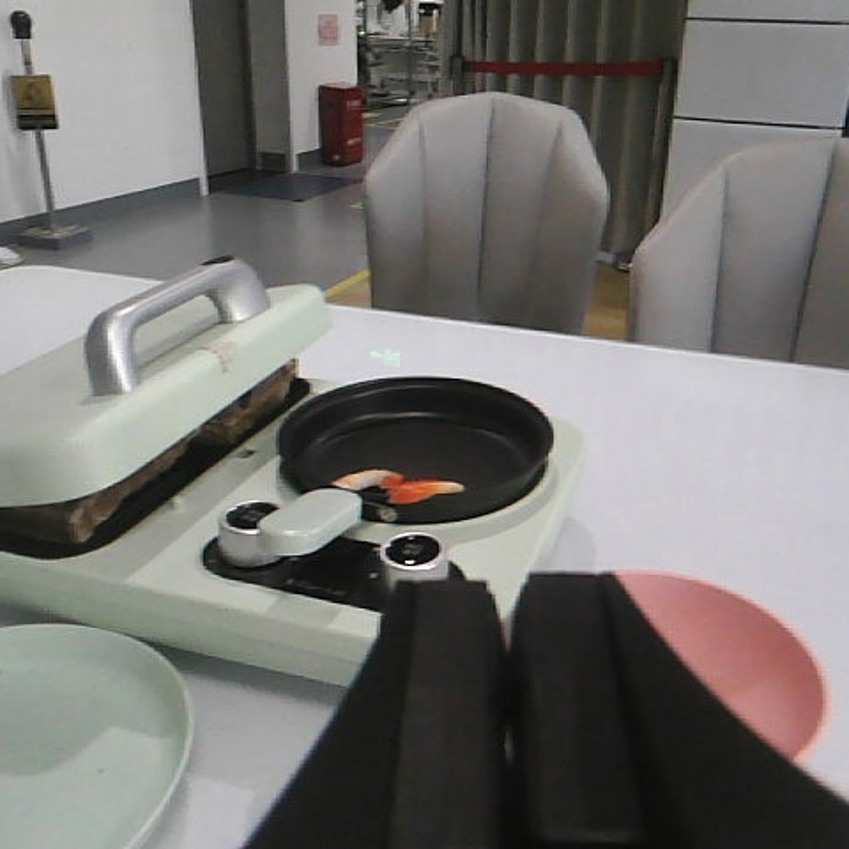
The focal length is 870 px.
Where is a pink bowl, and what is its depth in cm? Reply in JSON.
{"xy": [757, 673], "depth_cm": 38.1}
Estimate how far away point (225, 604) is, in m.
0.395
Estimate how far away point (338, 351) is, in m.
0.862
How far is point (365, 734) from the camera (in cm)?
7.8
